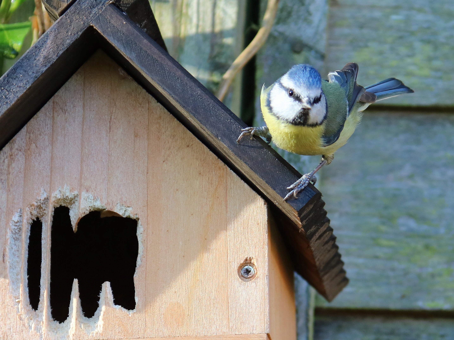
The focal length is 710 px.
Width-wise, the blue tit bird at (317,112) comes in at 5.6 cm.
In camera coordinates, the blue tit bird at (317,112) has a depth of 40.2 cm.
